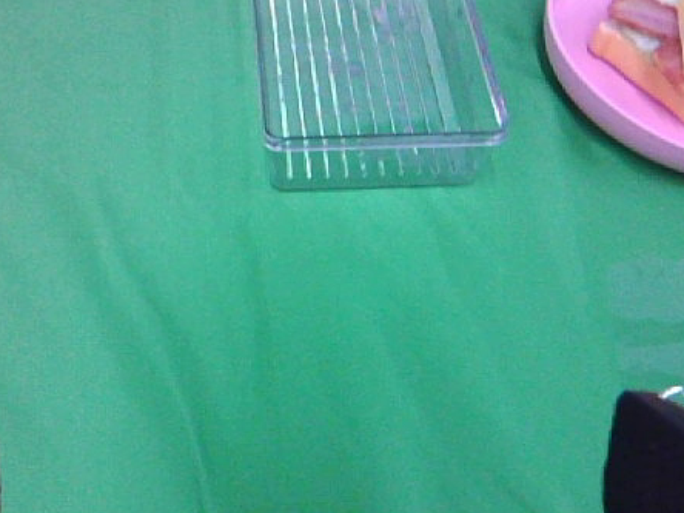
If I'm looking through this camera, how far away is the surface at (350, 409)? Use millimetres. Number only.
372
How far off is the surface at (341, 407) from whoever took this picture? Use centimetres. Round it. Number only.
37
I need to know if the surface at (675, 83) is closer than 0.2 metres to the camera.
No.
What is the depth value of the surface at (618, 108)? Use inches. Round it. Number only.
18
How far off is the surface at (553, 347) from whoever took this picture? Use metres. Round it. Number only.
0.40
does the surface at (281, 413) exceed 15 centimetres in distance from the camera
Yes.
